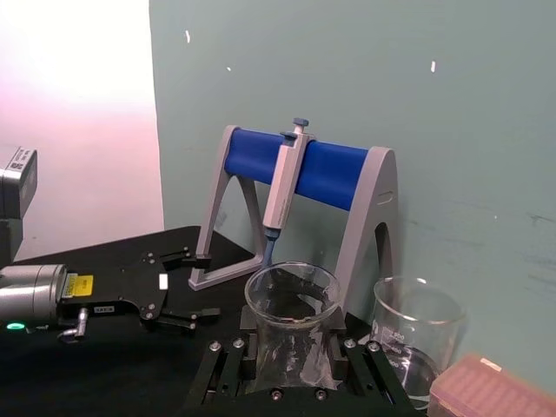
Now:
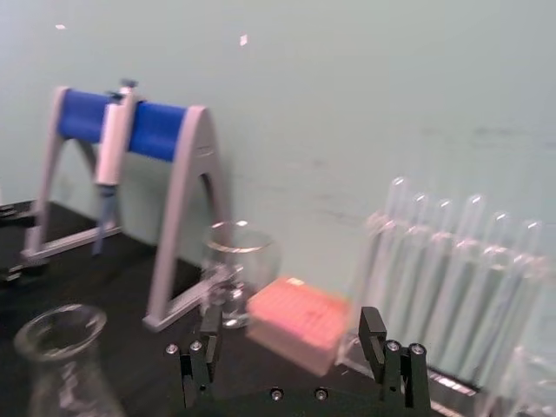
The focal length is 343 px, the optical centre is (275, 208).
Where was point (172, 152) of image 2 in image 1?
[350, 198]
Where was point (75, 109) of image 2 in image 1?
[242, 147]
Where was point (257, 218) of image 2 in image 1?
[437, 277]
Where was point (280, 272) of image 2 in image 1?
[461, 343]
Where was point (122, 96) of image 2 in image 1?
[295, 137]
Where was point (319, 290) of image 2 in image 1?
[527, 384]
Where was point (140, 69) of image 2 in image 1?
[304, 106]
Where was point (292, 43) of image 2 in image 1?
[504, 67]
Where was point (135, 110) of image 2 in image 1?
[304, 151]
